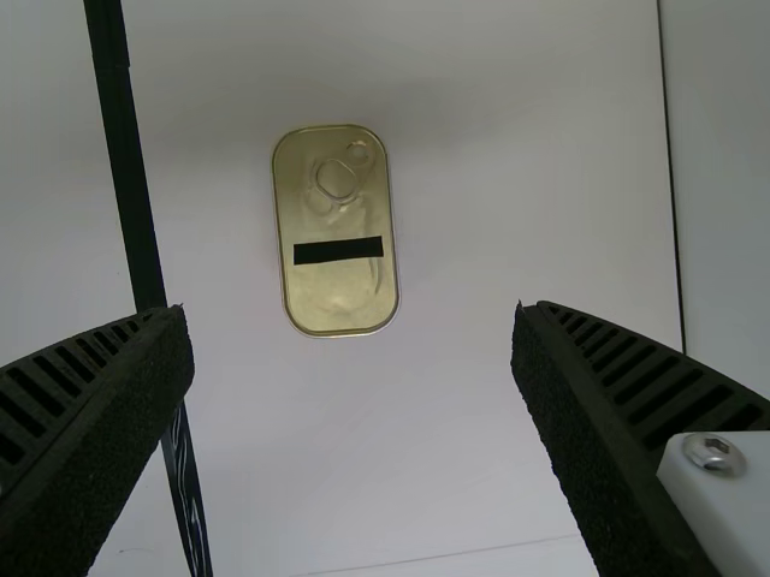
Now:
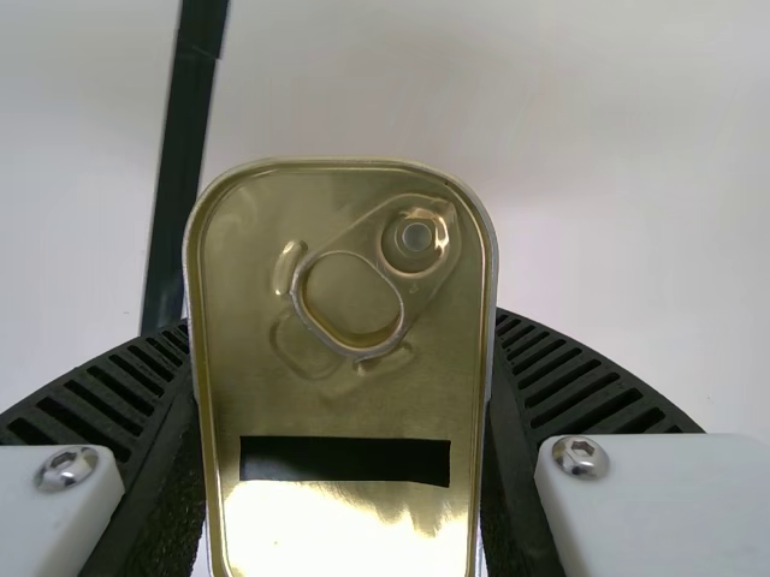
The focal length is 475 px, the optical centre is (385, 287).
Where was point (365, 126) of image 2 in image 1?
[248, 78]
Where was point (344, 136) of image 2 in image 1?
[236, 90]
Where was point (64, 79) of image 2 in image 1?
[24, 113]
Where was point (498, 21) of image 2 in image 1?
out of view
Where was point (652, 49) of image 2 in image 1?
out of view
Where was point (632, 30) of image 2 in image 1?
out of view
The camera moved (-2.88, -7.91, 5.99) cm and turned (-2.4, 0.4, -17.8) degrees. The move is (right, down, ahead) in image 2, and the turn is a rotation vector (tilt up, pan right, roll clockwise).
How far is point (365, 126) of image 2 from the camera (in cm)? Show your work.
Match in image 1: (248, 78)
Lens distortion: small
Without the rotation = (248, 78) rotated by (2.4, -0.4, 17.8) degrees = (317, 20)
Disparity in y = 20 − 126 = -106 px
Pixels from centre = 20 − 287 = -267 px
Depth = (focal length × move down − pixels from centre × move ahead) ÷ disparity = (475 × (-7.91) − (-267) × 5.99) ÷ (-106) = (-3757.25 − (-1599.33)) ÷ (-106) = -2157.92 ÷ (-106) = 20.4 cm
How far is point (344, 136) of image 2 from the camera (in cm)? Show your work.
Match in image 1: (236, 90)
Lens distortion: small
Without the rotation = (236, 90) rotated by (2.4, -0.4, 17.8) degrees = (301, 28)
Disparity in y = 28 − 136 = -108 px
Pixels from centre = 28 − 287 = -259 px
Depth = (focal length × move down − pixels from centre × move ahead) ÷ disparity = (475 × (-7.91) − (-259) × 5.99) ÷ (-108) = (-3757.25 − (-1551.41)) ÷ (-108) = -2205.84 ÷ (-108) = 20.4 cm
